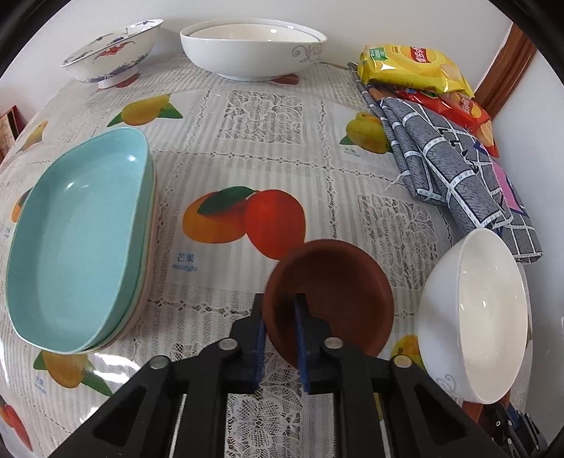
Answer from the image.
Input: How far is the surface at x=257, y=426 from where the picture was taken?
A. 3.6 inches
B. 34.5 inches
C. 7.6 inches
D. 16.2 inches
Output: A
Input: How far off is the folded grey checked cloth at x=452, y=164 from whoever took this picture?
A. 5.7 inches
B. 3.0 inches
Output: A
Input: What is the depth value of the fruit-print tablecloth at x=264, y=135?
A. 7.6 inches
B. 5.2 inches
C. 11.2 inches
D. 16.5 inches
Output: A
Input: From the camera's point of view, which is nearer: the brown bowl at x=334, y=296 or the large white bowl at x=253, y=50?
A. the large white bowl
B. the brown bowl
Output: B
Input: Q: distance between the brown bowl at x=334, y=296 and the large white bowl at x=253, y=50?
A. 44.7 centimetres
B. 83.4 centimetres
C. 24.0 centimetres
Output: C
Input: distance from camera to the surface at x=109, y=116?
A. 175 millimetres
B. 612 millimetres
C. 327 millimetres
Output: A
